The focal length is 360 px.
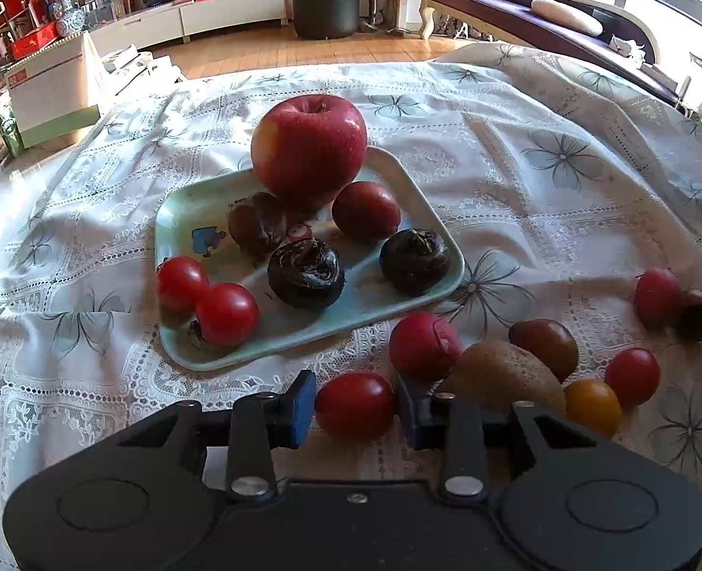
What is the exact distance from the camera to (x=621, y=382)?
0.484 feet

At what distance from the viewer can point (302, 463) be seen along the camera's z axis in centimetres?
15.3

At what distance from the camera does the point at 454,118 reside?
0.32 metres

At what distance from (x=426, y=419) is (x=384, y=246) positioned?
0.13 meters

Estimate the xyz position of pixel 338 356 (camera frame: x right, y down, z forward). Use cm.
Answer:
(-0.6, 3.7, 18.5)

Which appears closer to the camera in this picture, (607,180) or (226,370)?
(226,370)

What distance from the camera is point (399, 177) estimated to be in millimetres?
262

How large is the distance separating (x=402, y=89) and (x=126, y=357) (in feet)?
1.29

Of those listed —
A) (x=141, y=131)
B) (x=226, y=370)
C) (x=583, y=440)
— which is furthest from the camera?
(x=141, y=131)

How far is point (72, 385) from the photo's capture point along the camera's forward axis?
0.16 metres

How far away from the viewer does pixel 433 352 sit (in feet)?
0.52

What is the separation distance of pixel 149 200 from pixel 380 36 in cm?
208.2

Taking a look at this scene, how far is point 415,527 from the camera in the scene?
1.92 inches

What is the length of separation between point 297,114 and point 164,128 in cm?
26.5

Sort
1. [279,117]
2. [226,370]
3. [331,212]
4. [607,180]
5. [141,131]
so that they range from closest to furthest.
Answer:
[226,370] → [279,117] → [331,212] → [607,180] → [141,131]

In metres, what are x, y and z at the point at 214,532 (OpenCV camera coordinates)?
(-0.023, 0.040, 0.046)

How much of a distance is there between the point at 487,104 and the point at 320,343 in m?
0.33

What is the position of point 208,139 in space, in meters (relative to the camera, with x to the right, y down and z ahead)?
(-0.139, -0.142, 0.313)

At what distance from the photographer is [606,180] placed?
24.4 cm

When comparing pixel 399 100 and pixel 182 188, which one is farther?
pixel 399 100

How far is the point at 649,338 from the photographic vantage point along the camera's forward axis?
0.18m

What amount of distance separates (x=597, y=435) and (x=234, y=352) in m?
0.17

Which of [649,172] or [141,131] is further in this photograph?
[141,131]
